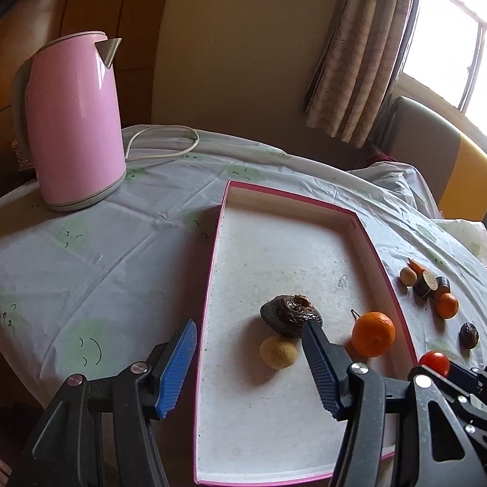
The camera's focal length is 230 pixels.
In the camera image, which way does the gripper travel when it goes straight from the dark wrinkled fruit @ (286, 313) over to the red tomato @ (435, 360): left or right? Right
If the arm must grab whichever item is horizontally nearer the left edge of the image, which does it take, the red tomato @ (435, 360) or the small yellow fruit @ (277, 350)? The small yellow fruit
